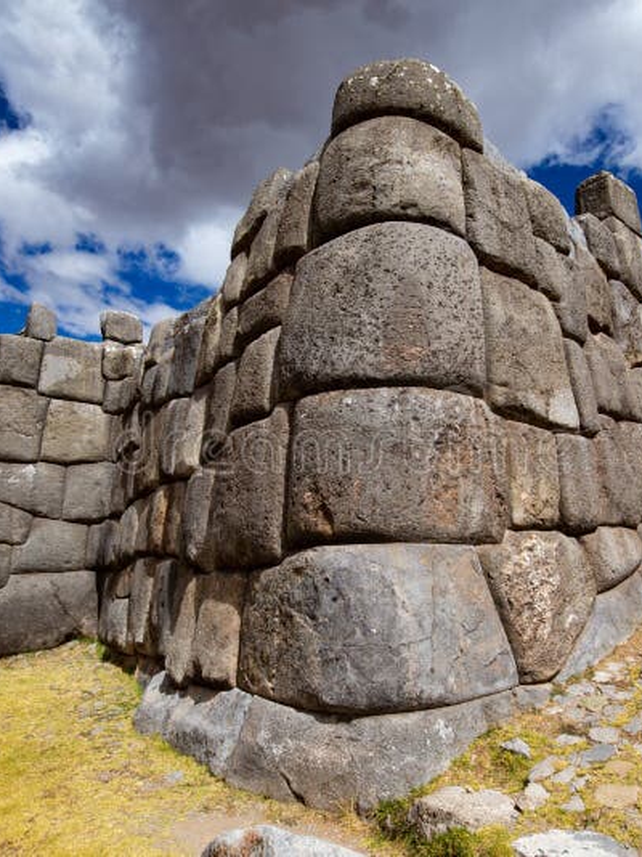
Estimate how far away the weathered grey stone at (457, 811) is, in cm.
201.4
